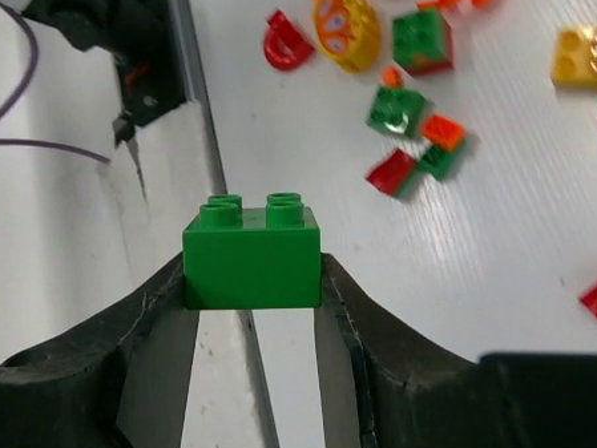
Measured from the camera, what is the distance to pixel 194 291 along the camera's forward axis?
12.8 cm

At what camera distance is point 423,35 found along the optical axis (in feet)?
1.141

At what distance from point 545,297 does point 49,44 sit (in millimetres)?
684

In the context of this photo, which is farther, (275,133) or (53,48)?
(53,48)

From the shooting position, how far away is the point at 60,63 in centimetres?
67.6

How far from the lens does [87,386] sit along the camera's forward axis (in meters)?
0.064

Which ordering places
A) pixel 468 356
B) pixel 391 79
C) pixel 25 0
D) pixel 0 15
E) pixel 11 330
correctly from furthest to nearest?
pixel 0 15 > pixel 11 330 > pixel 25 0 > pixel 391 79 > pixel 468 356

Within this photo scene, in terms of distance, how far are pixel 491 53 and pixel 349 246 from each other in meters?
0.171

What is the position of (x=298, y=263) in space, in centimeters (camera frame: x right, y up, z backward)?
(0.0, -0.9, -12.5)

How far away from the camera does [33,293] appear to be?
0.645 metres

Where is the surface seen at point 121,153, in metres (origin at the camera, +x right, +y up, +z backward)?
(-0.198, 0.079, -0.573)

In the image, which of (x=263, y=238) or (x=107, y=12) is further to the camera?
(x=107, y=12)

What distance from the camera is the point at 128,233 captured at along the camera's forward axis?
0.560 m

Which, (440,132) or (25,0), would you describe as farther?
(25,0)

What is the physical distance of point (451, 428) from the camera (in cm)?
4.1

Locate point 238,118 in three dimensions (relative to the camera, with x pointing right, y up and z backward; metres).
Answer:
(-0.056, 0.098, -0.484)

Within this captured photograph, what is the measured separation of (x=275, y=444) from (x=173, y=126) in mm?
311

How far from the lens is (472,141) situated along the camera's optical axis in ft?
1.188

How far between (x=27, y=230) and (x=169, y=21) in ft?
1.123

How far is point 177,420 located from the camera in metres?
0.116

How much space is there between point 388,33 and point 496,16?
0.265 feet

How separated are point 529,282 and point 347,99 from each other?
7.64 inches

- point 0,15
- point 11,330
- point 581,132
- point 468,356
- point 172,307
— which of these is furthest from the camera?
point 0,15
